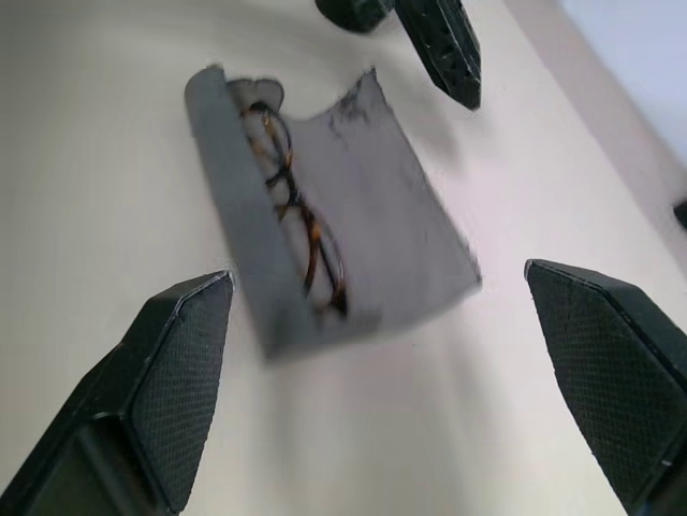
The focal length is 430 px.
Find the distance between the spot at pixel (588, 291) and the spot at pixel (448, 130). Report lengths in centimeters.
Around 28.4 centimeters.
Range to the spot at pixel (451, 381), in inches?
Its depth is about 8.2 inches.
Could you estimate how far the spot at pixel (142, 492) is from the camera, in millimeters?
Its depth is about 62 millimeters.
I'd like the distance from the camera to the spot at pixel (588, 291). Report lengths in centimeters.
Around 7.8 centimeters.
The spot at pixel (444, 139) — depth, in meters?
Depth: 0.326 meters.
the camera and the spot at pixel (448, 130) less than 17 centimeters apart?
No.
